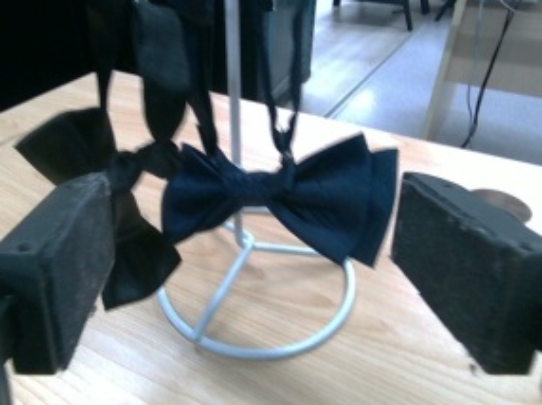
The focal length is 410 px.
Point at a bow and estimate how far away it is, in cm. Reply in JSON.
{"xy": [67, 148], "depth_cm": 17.8}
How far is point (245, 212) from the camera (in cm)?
34.3
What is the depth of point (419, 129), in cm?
173.3
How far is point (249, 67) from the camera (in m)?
1.510
